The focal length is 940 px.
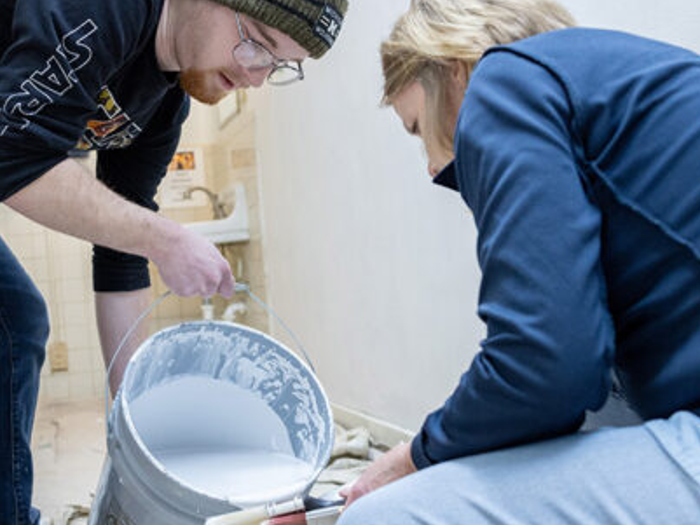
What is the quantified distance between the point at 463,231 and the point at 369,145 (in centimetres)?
67

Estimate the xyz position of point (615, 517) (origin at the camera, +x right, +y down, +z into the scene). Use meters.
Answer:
(0.21, 0.20, 0.74)

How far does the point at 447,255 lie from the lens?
219 centimetres

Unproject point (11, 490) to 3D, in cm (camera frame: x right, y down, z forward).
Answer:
(-56, 38, 152)

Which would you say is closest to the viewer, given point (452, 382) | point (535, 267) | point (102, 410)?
point (535, 267)

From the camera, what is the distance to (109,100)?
1.30m

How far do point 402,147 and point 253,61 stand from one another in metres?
1.18

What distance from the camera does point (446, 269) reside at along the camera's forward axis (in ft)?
7.24

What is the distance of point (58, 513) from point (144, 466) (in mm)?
1064

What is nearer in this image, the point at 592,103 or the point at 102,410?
the point at 592,103

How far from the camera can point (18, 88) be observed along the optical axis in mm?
1112

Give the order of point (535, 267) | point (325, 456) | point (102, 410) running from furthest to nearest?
point (102, 410), point (325, 456), point (535, 267)

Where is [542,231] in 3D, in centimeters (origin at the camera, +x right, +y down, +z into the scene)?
(15, -2, 75)

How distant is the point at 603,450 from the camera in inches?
30.5

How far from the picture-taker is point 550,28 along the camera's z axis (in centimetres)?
100

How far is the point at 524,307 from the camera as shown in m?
0.75

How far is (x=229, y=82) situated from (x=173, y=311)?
3582mm

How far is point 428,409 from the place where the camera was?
7.80 feet

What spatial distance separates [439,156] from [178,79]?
521mm

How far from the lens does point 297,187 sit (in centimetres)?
350

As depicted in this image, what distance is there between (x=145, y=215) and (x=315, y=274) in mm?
2129
